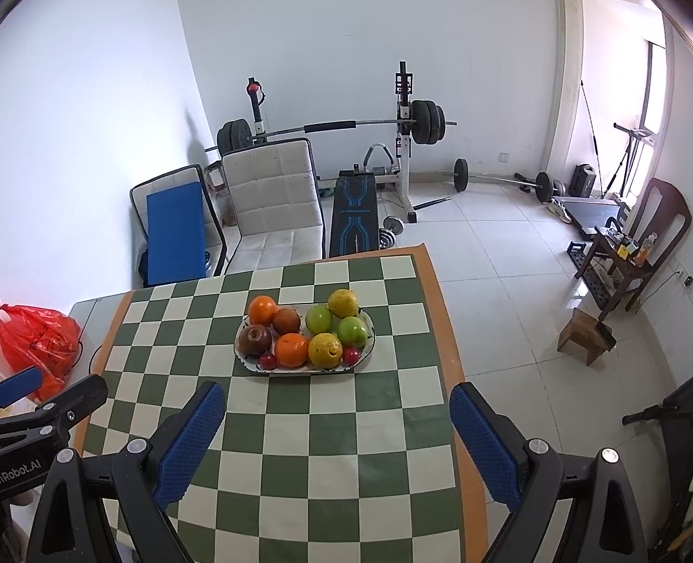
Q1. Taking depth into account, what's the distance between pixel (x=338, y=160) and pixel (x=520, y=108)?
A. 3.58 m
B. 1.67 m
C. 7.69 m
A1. B

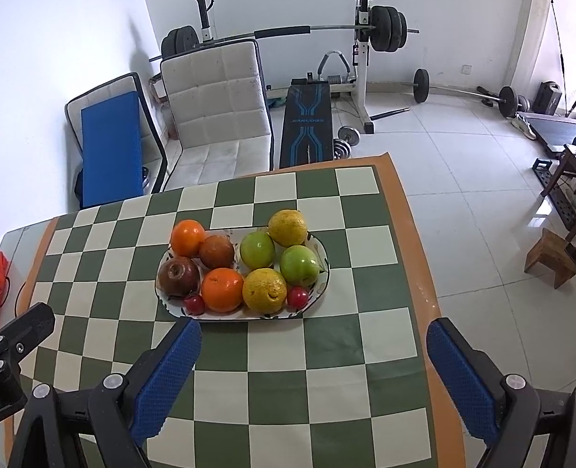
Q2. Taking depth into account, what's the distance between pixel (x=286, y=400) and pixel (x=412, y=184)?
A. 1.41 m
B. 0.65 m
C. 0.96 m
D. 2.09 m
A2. A

